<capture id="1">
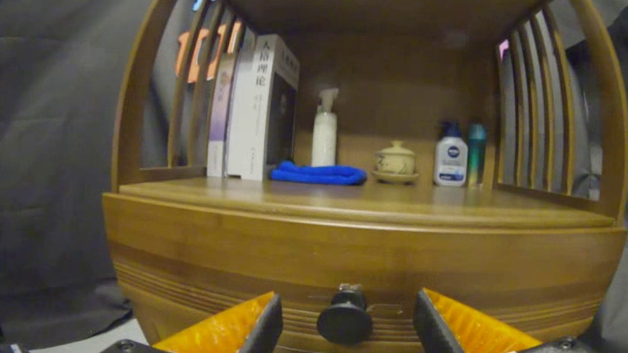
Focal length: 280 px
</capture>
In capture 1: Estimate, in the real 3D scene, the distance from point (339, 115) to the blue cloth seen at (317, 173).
0.194m.
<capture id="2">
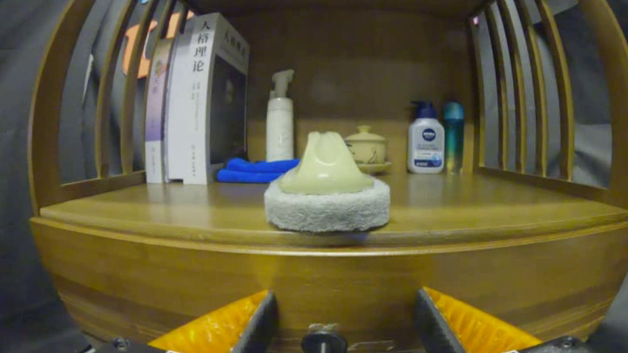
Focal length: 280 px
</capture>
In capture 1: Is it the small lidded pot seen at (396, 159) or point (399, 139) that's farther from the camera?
Point (399, 139).
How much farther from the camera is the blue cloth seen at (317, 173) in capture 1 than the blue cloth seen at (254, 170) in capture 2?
0.071m.
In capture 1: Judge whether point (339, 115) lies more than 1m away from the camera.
No.
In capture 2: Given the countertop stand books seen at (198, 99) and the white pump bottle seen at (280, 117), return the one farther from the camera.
The white pump bottle.
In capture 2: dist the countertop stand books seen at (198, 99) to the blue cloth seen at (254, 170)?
0.129m.
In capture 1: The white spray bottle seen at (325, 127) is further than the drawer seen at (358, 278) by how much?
0.308m.
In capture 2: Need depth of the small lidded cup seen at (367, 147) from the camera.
0.393m.
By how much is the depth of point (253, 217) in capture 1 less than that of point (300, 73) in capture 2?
0.251m.
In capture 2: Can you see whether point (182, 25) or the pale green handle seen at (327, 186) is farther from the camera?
Point (182, 25).
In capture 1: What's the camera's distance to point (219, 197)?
0.242m.
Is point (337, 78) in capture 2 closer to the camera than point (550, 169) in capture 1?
No.
